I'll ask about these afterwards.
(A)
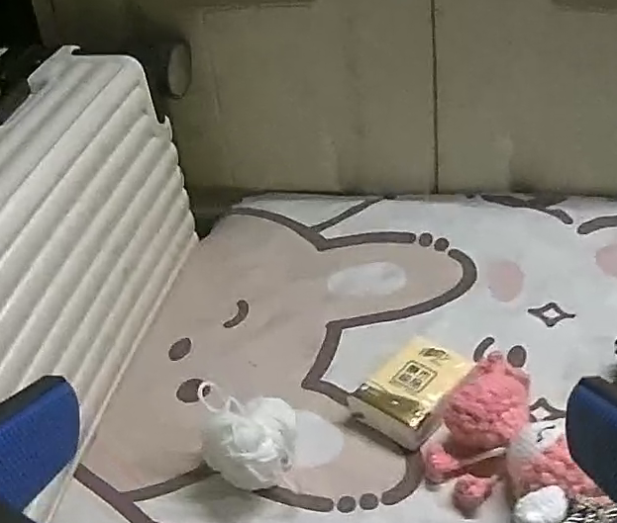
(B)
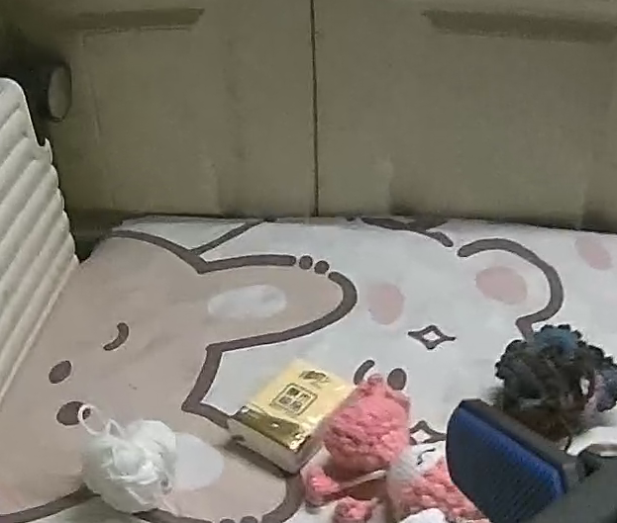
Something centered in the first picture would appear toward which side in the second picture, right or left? left
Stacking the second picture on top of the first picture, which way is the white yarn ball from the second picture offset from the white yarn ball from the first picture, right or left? left
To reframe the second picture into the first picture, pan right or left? left
